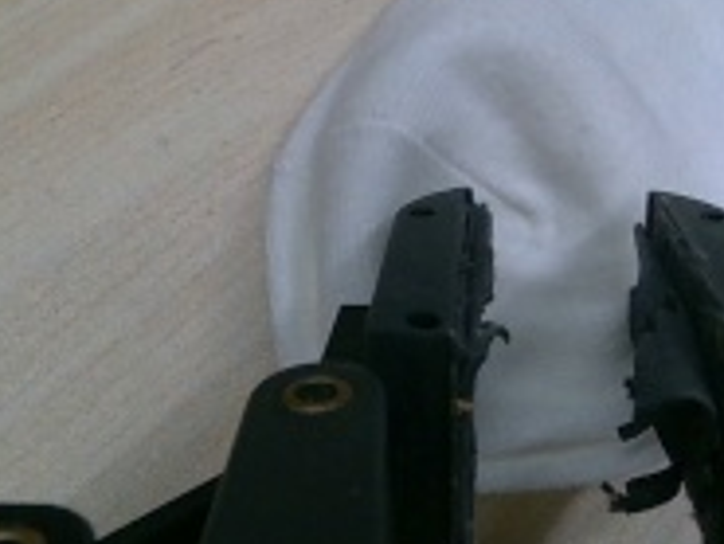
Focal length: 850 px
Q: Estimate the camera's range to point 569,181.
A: ~4.0 in
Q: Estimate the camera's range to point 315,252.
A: ~4.0 in
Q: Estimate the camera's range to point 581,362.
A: ~3.7 in
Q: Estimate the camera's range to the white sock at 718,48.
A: ~4.8 in
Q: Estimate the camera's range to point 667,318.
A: ~3.3 in
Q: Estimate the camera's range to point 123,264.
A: ~4.6 in
